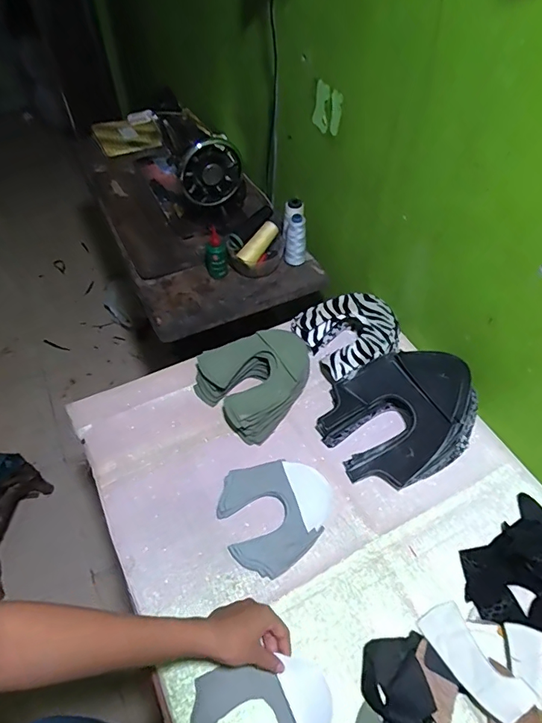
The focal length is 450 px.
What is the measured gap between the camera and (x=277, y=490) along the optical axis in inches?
26.46

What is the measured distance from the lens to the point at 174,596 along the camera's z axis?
1.952ft

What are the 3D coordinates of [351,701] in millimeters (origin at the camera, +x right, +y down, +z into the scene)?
(94, 397, 529)

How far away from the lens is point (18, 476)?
1.299 m

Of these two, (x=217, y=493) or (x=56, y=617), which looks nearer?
(x=56, y=617)

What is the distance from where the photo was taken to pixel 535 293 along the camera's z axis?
0.587 meters

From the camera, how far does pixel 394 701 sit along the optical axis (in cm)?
52.5

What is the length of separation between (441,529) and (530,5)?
64.7 centimetres

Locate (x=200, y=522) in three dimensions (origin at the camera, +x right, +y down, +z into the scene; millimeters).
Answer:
(-102, 235, 660)

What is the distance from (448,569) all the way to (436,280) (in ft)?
1.454

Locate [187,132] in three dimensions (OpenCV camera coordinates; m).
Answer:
(-0.208, -0.569, 1.129)

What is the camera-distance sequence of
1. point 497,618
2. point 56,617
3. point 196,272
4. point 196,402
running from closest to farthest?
point 56,617, point 497,618, point 196,402, point 196,272

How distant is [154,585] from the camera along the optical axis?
1.976 feet

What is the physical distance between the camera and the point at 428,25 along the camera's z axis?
62.0 cm

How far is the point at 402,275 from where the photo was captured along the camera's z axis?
33.42 inches

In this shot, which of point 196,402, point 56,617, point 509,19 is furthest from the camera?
point 196,402

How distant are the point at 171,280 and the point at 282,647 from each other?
730mm

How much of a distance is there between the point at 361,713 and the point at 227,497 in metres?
0.305

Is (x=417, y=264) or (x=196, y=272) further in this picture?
(x=196, y=272)

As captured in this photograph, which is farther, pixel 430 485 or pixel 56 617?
pixel 430 485

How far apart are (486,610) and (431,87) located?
28.44 inches

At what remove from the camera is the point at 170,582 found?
604 mm

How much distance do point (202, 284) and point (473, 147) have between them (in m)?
0.583
